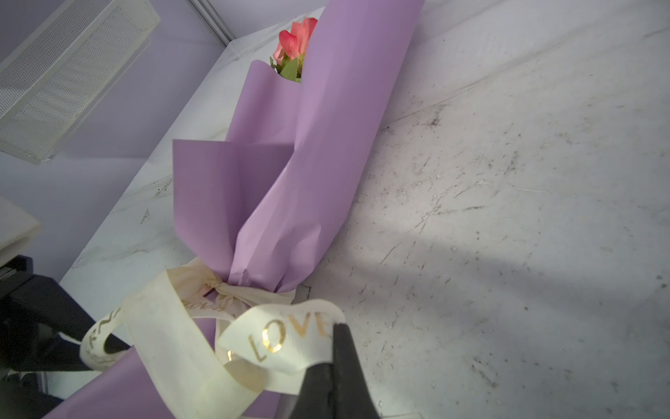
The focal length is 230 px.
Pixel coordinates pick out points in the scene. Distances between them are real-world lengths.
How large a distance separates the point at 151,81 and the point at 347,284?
66.9 cm

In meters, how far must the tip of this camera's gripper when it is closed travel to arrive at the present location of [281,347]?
0.02

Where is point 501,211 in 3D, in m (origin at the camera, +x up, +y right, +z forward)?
(-0.005, 0.116, 0.160)

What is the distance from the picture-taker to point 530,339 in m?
0.13

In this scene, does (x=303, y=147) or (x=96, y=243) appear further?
(x=96, y=243)

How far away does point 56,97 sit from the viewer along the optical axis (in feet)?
1.20

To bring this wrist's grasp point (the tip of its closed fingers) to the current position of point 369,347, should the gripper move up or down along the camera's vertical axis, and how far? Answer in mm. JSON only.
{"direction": "down", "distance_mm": 42}

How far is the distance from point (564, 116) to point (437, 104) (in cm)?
9.2

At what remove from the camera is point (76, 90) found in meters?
0.39

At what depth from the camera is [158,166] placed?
1.627ft

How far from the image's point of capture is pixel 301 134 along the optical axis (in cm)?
14.1

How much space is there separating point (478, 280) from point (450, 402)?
0.07 metres

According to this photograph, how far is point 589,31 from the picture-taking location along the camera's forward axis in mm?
186

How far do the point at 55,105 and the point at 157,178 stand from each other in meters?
0.17

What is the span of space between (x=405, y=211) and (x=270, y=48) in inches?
18.16

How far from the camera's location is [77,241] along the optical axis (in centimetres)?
51.8

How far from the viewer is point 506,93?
0.20 metres

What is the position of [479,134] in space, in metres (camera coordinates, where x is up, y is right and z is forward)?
(0.052, 0.122, 0.191)

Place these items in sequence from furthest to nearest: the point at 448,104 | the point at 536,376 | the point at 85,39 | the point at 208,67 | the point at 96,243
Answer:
the point at 208,67
the point at 96,243
the point at 85,39
the point at 448,104
the point at 536,376

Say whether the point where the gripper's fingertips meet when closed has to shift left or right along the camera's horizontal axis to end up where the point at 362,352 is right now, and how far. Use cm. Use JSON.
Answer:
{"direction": "right", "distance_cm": 2.3}

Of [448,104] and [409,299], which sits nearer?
[409,299]

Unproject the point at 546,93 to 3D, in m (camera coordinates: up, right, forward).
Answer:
(0.079, 0.166, 0.181)

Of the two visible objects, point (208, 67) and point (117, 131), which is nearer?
point (117, 131)

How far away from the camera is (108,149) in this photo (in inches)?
20.79

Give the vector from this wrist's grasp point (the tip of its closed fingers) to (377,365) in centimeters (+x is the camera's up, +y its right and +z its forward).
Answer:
(-4.9, 3.2, 6.0)

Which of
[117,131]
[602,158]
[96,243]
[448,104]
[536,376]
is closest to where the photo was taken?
[536,376]

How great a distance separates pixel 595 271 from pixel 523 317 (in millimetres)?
44
